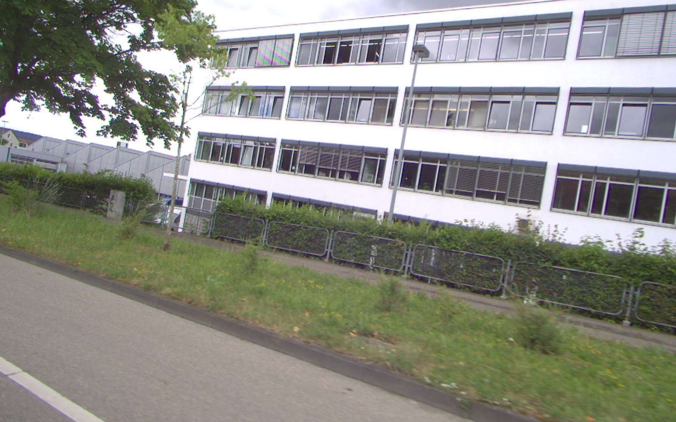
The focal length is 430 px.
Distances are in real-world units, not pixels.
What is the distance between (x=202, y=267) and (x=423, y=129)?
20.0m

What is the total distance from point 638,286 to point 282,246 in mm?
9400

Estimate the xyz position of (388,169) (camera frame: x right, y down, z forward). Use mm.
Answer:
(3047, -2388, 26213)

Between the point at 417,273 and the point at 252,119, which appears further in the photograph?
the point at 252,119

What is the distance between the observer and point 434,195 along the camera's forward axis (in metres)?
24.5

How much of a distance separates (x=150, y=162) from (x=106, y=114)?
6186cm

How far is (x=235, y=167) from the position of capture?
3331 cm

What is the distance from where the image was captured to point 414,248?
11.4 metres

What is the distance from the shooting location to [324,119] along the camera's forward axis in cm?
2912

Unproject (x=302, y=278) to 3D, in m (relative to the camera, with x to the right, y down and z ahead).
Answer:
(-0.62, 1.16, 7.79)

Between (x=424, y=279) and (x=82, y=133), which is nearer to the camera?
(x=424, y=279)

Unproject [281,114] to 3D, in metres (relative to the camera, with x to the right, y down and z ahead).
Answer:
(-4.02, -6.63, 31.05)

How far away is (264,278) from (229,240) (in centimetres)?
836

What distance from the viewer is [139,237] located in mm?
9734

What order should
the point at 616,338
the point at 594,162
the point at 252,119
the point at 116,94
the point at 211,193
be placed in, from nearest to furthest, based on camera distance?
1. the point at 616,338
2. the point at 116,94
3. the point at 594,162
4. the point at 252,119
5. the point at 211,193

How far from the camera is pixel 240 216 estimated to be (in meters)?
14.7

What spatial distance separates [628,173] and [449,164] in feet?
28.0

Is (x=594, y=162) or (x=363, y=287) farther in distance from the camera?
(x=594, y=162)

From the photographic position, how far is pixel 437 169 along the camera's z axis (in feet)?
80.7

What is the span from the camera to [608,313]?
901 centimetres

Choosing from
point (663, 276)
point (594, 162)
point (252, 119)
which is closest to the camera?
point (663, 276)

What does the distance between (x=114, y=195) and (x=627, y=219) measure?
73.6ft

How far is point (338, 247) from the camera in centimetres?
1259
